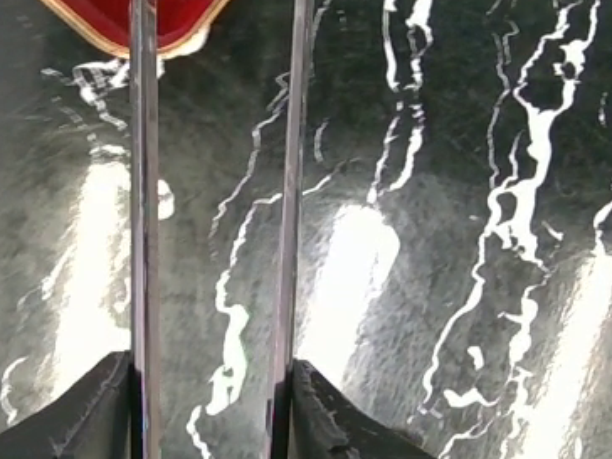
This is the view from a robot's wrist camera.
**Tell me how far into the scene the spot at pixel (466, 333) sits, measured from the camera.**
Roughly 0.300 m.

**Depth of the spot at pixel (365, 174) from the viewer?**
Roughly 0.284 m.

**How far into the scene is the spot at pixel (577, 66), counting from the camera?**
Roughly 0.286 m.

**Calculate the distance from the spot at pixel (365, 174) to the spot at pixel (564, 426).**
Roughly 0.151 m.

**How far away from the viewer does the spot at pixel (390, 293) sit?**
Roughly 0.293 m.

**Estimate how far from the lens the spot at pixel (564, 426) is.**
Roughly 0.312 m.

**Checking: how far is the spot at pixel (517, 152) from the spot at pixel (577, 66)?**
Roughly 0.040 m.

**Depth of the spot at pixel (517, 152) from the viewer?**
Roughly 0.289 m.

